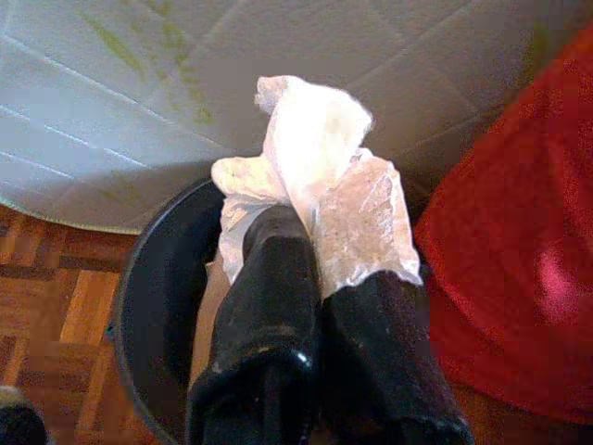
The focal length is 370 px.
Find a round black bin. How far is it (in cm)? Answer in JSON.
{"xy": [153, 307], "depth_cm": 39.5}
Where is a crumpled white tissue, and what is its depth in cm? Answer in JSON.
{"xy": [310, 177], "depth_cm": 9.4}
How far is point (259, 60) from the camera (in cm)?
27.4
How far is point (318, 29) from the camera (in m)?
0.245
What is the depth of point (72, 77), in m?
0.305
